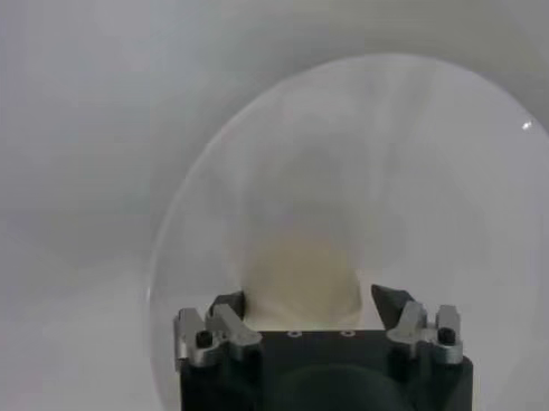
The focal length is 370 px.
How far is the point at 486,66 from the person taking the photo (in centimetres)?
27.4

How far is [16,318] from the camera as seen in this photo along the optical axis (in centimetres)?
22.1

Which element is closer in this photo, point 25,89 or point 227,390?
point 227,390

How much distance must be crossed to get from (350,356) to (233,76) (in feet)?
0.588

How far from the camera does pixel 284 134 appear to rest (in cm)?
22.8

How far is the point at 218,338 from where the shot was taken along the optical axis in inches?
6.12

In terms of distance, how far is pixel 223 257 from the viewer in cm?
24.5

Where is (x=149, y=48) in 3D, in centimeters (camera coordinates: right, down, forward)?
(-7.5, -9.4, 22.8)

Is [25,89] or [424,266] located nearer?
[25,89]

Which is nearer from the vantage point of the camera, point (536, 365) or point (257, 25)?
point (257, 25)

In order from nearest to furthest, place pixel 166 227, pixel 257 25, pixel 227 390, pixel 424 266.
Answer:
pixel 227 390 < pixel 166 227 < pixel 257 25 < pixel 424 266

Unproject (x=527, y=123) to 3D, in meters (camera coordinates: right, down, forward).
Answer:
(0.183, -0.060, 0.257)

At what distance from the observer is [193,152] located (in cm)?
23.6

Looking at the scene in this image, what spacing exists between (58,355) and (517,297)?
1.072 ft

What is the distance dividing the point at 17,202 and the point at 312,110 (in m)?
0.179

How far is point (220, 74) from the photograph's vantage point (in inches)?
9.33

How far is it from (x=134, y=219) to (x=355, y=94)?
0.157 m

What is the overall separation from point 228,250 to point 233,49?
0.420 ft

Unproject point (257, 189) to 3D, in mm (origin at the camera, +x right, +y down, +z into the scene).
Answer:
(-10, -10, 233)

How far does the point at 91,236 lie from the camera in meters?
0.227

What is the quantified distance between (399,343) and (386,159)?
0.137 meters

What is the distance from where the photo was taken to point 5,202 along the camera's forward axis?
0.709ft

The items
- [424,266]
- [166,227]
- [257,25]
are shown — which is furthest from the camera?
[424,266]
